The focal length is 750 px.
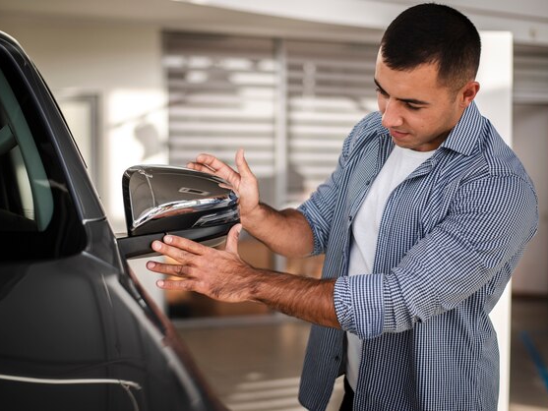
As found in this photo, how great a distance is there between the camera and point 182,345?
116 centimetres

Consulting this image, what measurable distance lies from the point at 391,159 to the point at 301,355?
4.23m

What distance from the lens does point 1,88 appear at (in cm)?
121

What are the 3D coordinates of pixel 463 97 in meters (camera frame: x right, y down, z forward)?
(0.43, -0.24, 1.71)

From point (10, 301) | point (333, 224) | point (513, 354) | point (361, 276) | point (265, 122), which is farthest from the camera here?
point (265, 122)

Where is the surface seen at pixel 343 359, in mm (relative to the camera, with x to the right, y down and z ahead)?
(180, 398, 1949)

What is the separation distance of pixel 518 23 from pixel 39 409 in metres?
6.23

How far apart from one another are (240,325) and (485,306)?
536 centimetres

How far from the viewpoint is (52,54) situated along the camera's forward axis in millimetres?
6243

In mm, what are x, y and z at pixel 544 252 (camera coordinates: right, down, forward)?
(3000, 518, 8397)

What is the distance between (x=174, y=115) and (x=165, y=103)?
156mm

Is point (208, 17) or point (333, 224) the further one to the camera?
point (208, 17)

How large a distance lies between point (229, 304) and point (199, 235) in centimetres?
582

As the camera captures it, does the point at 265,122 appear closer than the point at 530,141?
Yes

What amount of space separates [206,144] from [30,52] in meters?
1.69

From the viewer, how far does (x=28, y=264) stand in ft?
3.30

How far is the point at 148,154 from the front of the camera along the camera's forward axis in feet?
21.8

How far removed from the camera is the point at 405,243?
172 centimetres

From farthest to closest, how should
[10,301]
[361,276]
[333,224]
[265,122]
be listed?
[265,122] > [333,224] > [361,276] > [10,301]

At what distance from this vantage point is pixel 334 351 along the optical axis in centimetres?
192

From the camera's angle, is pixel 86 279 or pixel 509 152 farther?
pixel 509 152

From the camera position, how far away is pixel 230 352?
6000 millimetres

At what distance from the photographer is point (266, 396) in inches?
189
